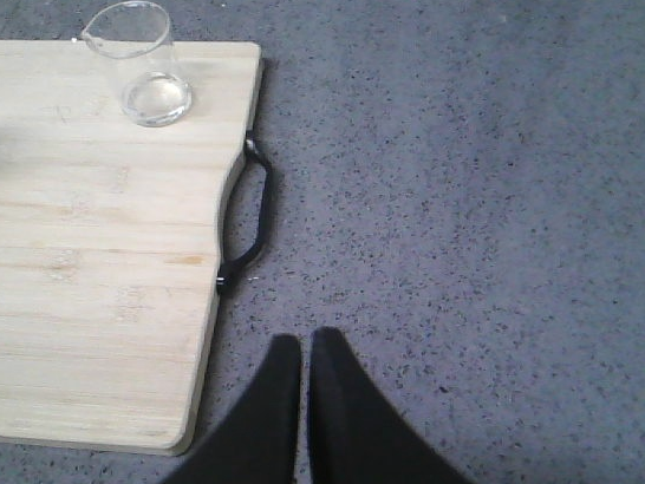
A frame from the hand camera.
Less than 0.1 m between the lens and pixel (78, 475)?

No.

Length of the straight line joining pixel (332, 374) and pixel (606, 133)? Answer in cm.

Approx. 33.6 cm.

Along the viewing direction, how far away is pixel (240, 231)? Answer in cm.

Approx. 33.9 cm.

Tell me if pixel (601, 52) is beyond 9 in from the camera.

Yes.

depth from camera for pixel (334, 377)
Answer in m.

Approx. 0.095 m.

